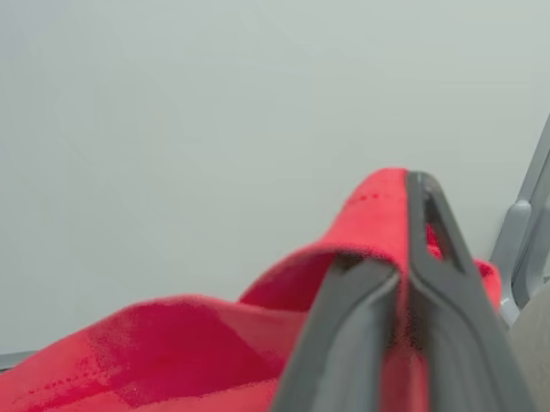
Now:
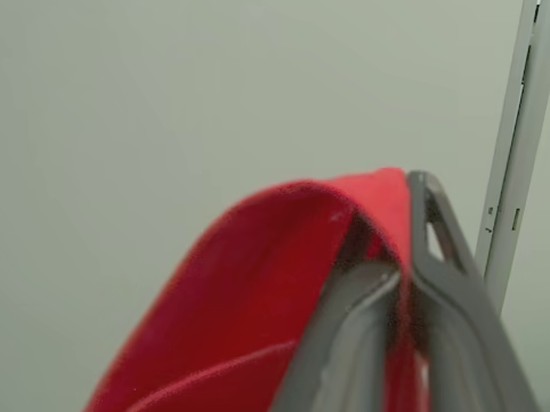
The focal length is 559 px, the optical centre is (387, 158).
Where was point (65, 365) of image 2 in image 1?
[142, 126]
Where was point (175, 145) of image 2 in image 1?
out of view
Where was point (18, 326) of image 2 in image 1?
[96, 77]
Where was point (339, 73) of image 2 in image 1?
out of view
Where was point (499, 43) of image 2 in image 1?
out of view
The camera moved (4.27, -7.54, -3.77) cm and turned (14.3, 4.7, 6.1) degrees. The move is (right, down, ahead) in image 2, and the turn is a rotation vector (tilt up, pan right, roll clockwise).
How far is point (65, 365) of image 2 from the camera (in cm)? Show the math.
Match in image 1: (142, 126)
Lens distortion: too large to triangulate
Depth ≈ 52.2 cm
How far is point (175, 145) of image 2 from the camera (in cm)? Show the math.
Match in image 1: out of view, so can't triangulate
Depth ≈ 53.3 cm
